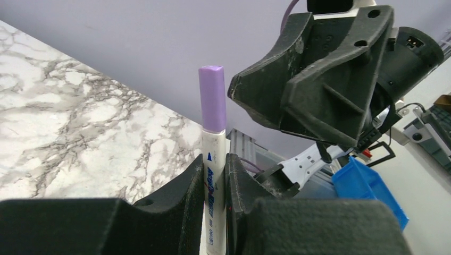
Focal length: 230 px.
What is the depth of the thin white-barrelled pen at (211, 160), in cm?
12.0
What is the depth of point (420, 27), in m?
0.55
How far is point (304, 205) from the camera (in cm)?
3.4
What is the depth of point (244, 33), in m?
0.58
